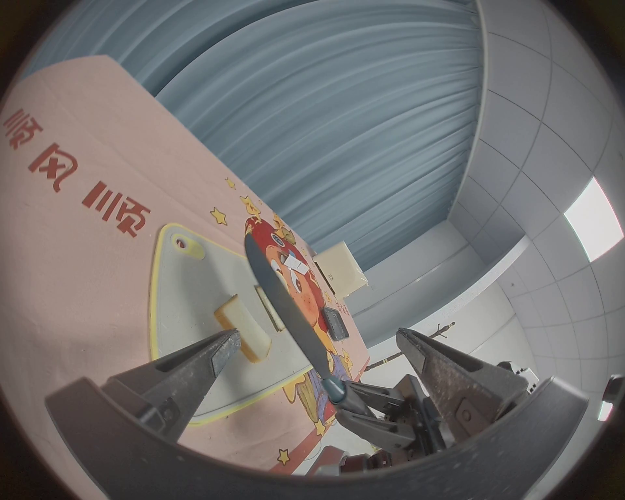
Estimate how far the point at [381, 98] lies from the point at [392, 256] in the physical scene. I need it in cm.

252.8 cm.

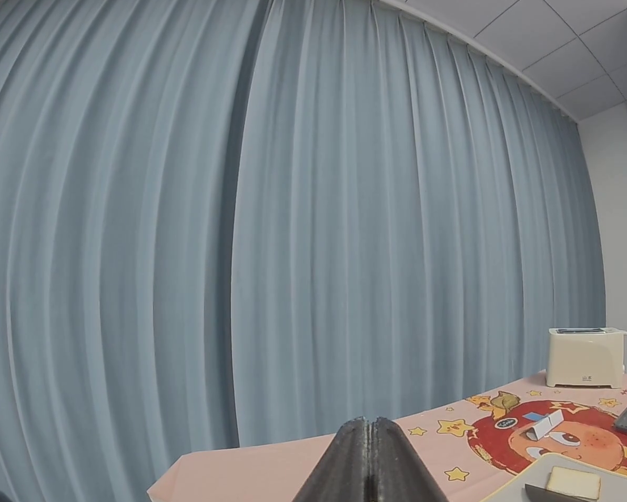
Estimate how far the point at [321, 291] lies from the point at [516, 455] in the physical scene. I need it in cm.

84.2 cm.

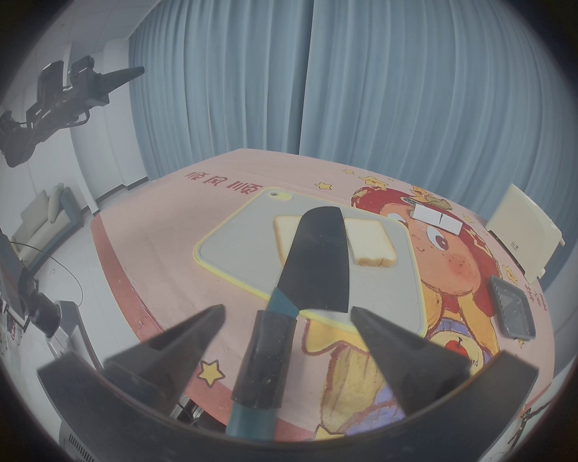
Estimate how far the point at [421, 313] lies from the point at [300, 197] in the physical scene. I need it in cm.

23.9 cm.

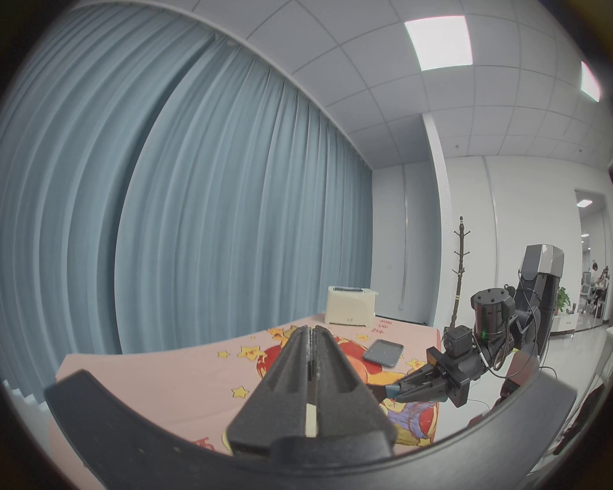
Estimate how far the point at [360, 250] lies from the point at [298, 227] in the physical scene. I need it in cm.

140.2 cm.

